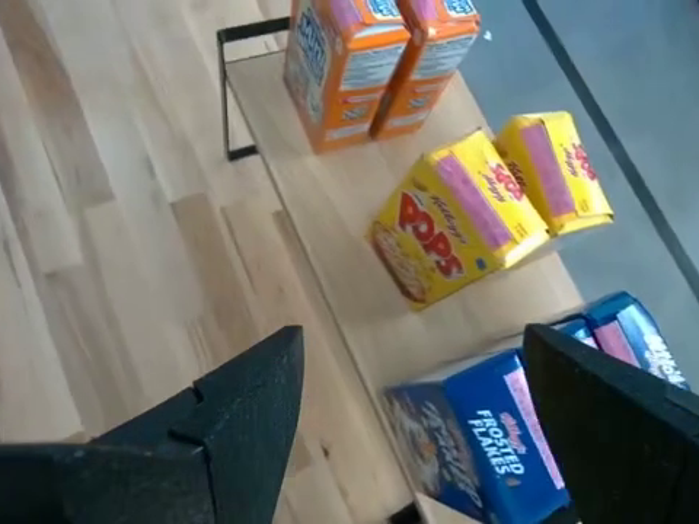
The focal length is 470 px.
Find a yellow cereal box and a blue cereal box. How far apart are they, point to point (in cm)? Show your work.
Yellow cereal box: at (457, 227), depth ≈ 25.6 cm
Blue cereal box: at (476, 453), depth ≈ 21.1 cm
Difference across the image ≈ 10.4 cm
Depth difference = 25.6 − 21.1 = 4.5 cm
Straight-line distance = √(difference across the image² + depth difference²) = √(10.4² + 4.5²) = 11.3 cm
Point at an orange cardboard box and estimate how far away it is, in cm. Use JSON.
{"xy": [347, 41], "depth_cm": 25.6}
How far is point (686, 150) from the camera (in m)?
1.93
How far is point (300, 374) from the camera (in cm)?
10.2
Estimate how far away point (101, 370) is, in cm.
41.5
